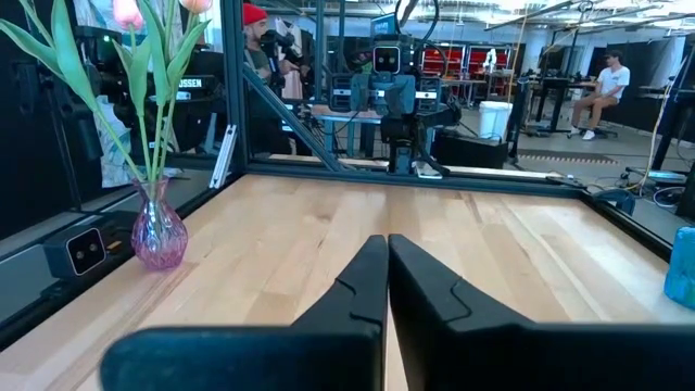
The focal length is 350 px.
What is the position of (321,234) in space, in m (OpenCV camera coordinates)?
(-0.035, 0.062, 0.538)

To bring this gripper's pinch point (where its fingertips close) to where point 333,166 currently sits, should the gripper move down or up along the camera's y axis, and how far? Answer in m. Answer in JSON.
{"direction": "up", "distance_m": 0.078}

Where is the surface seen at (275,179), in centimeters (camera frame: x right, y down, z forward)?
(-15.2, -3.0, 77.6)

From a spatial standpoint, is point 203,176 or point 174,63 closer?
point 174,63

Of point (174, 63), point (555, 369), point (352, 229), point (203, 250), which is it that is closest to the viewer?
point (555, 369)

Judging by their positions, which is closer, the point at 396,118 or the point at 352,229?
the point at 352,229

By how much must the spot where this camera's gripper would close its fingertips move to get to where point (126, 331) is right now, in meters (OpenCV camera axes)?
(-0.217, 0.113, 0.224)

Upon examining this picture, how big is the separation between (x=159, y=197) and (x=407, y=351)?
39.9 cm

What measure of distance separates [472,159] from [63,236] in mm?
2719

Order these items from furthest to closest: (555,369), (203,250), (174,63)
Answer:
(203,250) > (174,63) > (555,369)

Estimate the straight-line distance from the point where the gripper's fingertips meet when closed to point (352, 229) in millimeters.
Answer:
451

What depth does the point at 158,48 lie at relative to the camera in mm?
353

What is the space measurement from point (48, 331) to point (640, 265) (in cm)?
70.8

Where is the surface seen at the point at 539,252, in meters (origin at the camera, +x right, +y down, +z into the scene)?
(0.282, 0.086, 0.510)

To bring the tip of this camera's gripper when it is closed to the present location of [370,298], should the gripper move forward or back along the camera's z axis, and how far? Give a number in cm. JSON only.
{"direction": "back", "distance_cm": 4.2}

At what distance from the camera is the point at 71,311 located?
0.355m

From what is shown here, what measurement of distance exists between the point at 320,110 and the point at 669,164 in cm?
382.0

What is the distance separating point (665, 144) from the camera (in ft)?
11.579

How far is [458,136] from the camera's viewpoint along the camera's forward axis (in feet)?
9.342

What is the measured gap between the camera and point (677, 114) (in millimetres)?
3386

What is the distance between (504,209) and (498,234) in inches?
4.76

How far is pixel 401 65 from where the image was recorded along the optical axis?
57.7cm

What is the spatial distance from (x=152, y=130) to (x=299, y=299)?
0.263m

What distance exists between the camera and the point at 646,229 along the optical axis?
556mm

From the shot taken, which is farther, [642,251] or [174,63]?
[642,251]

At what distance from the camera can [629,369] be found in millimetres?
36

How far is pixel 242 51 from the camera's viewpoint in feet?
2.399
